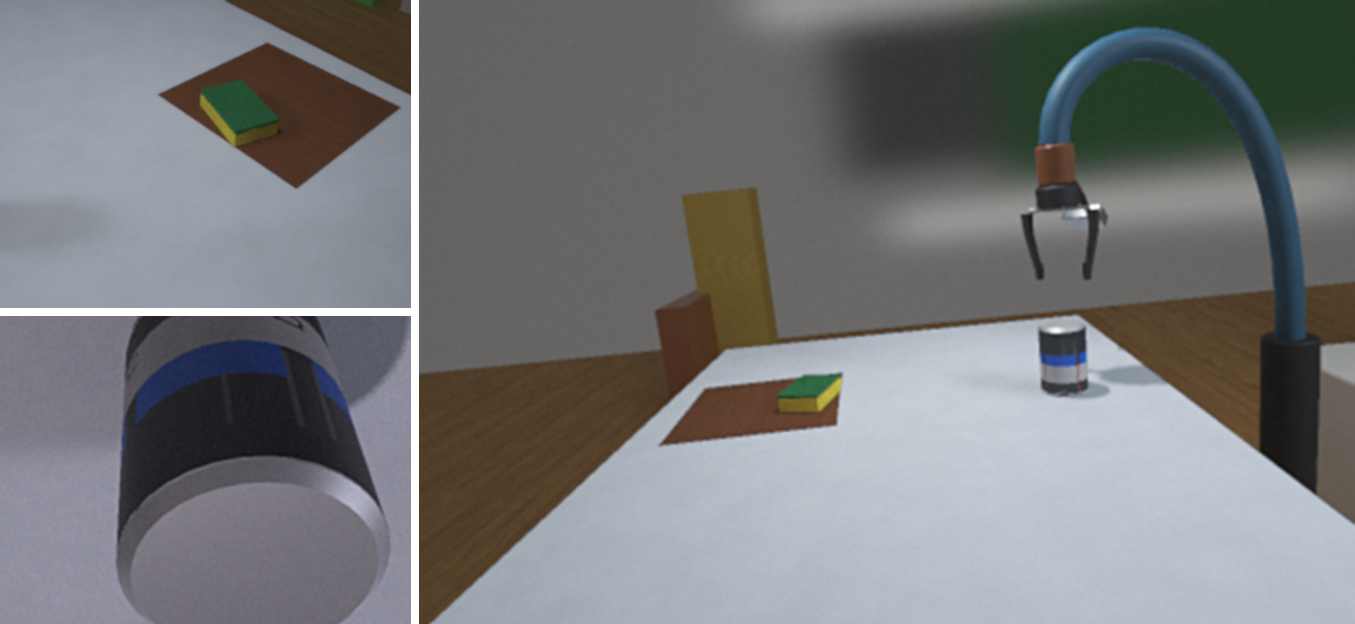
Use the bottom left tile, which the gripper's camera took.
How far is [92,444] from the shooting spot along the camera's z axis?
0.31 metres

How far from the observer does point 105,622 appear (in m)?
0.38

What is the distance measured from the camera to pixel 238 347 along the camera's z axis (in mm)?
225

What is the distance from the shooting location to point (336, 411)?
21.7cm

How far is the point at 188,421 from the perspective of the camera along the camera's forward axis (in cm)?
20.2

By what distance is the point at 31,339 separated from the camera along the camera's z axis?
280 millimetres

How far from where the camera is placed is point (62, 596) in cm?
36.9
